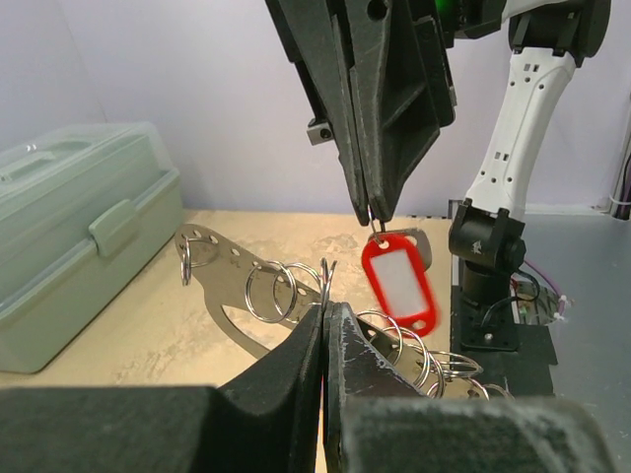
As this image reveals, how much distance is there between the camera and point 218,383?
20.67 inches

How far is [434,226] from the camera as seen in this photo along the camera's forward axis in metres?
0.779

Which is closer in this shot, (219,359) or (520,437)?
(520,437)

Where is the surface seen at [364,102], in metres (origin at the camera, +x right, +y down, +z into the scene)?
(0.018, -0.048, 0.153)

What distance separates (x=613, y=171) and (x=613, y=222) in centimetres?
9.0

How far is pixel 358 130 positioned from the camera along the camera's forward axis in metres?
0.152

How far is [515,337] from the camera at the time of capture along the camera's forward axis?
50.9 centimetres

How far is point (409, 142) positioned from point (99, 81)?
0.908 meters

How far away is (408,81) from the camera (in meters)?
0.188

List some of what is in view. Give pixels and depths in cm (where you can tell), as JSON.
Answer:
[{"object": "keys", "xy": [400, 284], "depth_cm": 15.7}, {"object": "keyring", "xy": [269, 296]}]

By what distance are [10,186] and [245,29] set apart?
44.5 centimetres

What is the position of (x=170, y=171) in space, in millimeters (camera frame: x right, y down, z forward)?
(-272, -122, 826)

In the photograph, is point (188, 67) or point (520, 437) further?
point (188, 67)

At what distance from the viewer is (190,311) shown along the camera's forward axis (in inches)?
25.68

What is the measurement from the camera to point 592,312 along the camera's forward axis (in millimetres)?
530

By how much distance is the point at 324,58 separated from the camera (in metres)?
0.164

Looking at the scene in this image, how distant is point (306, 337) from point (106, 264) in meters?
0.641

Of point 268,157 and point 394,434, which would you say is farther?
point 268,157
